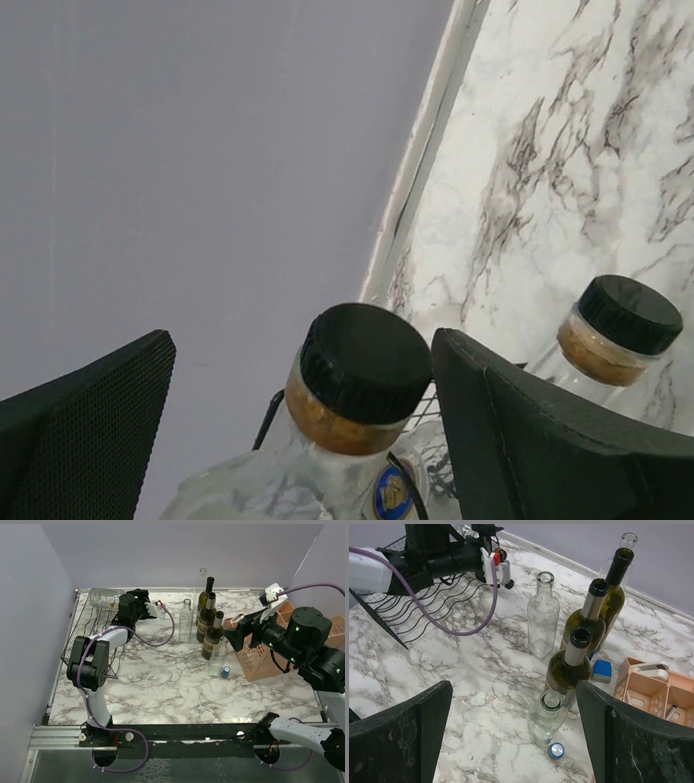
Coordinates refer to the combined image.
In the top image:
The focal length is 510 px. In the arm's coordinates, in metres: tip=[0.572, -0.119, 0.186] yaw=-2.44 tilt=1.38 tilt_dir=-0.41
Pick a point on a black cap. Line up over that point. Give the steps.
Black cap: at (367, 364)
Going straight down, the gripper lands at: (652, 353)
Error right in the image ≈ 0.043 m, ignoring height (the point only appears left of the landing spot because of the viewpoint)
Error up in the image ≈ -0.008 m
Image right, in the arm's axes = (cos(yaw), sin(yaw)) = (cos(-2.44), sin(-2.44)) = (-0.764, -0.645)
Image up, in the arm's axes = (-sin(yaw), cos(yaw)) = (0.645, -0.764)
Move = error right · image right + error up · image up = 0.043 · (-0.764, -0.645) + (-0.008) · (0.645, -0.764) = (-0.038, -0.022) m
Goal = tip + move = (0.572, -0.119) + (-0.038, -0.022) = (0.534, -0.141) m
Length of the move = √((-0.038)² + (-0.022)²) = 0.044 m
Lined up before moving (within 0.02 m)? 0.044 ≥ 0.02, so no
